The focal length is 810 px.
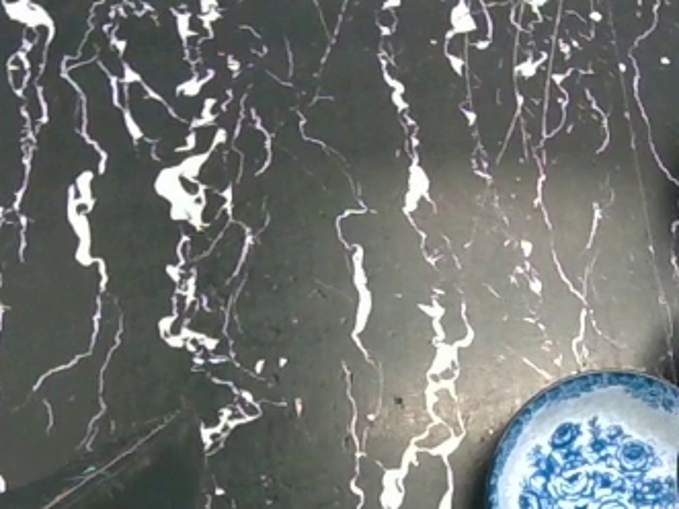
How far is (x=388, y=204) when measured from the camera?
440mm

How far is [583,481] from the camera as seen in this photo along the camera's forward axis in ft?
1.239

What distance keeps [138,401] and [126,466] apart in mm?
300

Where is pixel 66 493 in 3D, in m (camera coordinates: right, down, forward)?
(-0.035, 0.031, 0.107)

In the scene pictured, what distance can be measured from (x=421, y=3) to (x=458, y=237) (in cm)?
14.5

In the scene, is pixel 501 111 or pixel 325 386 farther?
pixel 501 111

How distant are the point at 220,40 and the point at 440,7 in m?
0.127

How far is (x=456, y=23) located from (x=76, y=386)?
0.944 feet

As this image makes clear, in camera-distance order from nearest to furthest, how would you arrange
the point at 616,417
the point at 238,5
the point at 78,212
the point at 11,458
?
the point at 616,417, the point at 11,458, the point at 78,212, the point at 238,5

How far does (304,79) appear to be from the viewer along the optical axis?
1.529ft

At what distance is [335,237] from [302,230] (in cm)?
1.8

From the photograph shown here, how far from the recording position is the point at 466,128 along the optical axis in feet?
1.485

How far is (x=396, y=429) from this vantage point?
1.313 ft

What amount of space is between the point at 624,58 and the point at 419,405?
237 millimetres

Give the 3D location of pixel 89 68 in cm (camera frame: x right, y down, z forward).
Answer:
(-13.6, -10.1, 47.3)

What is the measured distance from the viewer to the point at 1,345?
0.424 meters

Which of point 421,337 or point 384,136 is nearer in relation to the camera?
point 421,337

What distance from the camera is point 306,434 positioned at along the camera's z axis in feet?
1.318

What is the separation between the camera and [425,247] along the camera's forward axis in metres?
0.431

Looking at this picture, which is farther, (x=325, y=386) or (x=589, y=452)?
(x=325, y=386)

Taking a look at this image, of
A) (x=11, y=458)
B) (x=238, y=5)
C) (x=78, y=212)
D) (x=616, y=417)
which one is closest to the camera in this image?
(x=616, y=417)

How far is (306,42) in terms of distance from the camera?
1.555 feet

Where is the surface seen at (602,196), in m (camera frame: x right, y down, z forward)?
(0.146, -0.033, 0.436)
